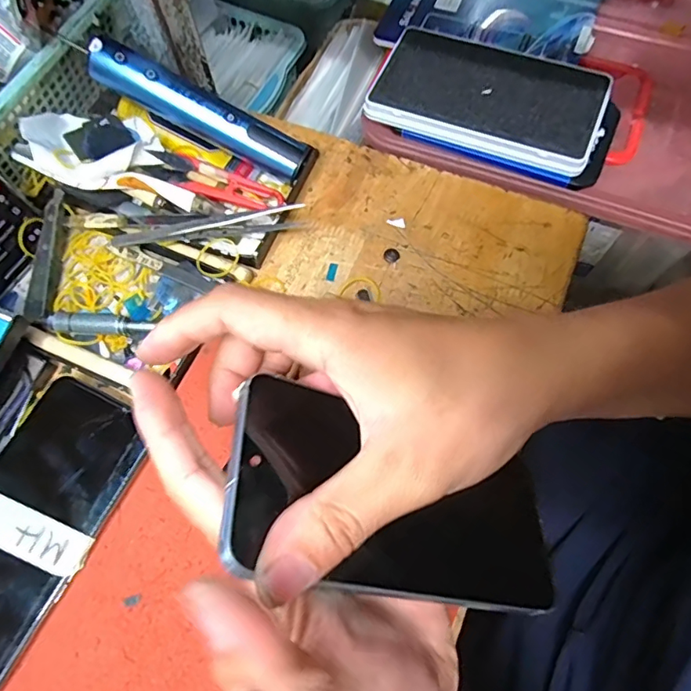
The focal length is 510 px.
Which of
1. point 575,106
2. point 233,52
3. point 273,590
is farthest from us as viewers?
point 233,52

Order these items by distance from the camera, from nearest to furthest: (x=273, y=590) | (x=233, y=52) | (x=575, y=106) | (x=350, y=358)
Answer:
1. (x=273, y=590)
2. (x=350, y=358)
3. (x=575, y=106)
4. (x=233, y=52)

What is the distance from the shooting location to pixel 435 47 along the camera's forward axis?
44.0 centimetres

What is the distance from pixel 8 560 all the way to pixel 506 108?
18.14 inches

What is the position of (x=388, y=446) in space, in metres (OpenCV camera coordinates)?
(0.015, 0.034, 0.175)

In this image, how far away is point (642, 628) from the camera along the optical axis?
337 millimetres

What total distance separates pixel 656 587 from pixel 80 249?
1.492ft

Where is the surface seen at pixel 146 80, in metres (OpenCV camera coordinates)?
(-0.132, -0.176, 0.340)

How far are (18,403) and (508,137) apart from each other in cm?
39.0

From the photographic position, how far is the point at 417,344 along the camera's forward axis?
18.5 centimetres

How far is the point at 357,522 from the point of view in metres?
0.17

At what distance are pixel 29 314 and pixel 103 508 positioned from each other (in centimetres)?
13.8

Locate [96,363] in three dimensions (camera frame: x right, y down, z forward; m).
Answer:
(-0.156, 0.011, 0.323)

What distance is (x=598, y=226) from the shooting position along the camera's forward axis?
434mm

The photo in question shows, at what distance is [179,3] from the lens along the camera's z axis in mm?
331

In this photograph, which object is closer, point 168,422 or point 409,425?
point 409,425

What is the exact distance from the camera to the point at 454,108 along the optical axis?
16.41 inches

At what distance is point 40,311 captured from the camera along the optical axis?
0.34m

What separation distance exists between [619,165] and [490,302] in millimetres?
185

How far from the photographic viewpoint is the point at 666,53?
0.45m

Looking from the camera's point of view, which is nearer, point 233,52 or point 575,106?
point 575,106

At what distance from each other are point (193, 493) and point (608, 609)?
32.4 cm
